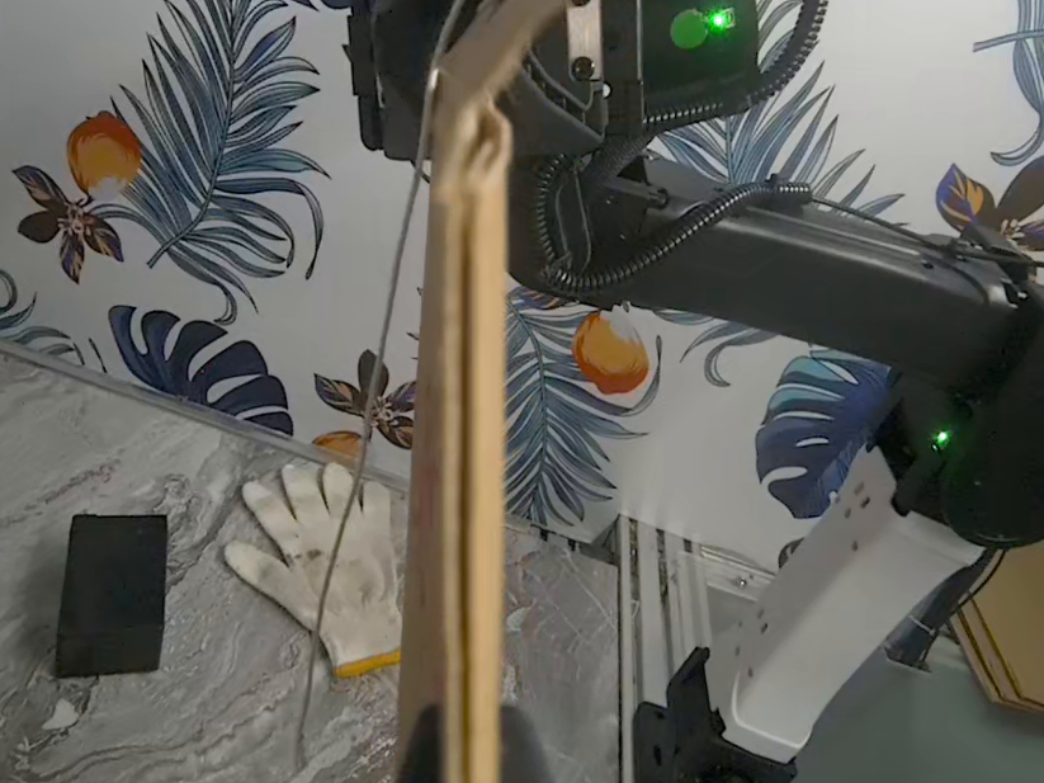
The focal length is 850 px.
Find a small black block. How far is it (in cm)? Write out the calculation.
Position in the image: (108, 641)
Opposite edges: (62, 594), (164, 598)
Span in the image = √((164 − 62)² + (598 − 594)²) = 102 px
Actual span ≈ 6.9 cm
Distance = focal length × actual span / span in the image = 850 × 6.9 / 102 = 57.5 cm
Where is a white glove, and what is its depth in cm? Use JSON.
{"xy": [302, 509], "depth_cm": 77.8}
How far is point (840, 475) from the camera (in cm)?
82.3
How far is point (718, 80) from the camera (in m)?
0.30
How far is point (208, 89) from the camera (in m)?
0.77
